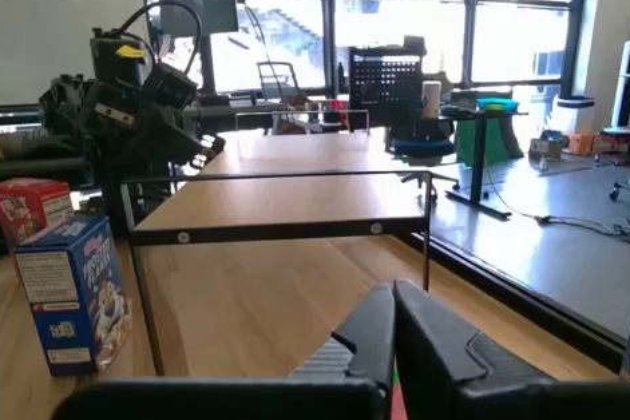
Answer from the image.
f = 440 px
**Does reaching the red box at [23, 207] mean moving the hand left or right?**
left

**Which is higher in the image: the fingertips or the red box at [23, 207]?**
the red box at [23, 207]

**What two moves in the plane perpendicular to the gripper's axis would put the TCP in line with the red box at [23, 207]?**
left 32.8 cm, then down 7.6 cm

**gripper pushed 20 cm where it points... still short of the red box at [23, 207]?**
yes

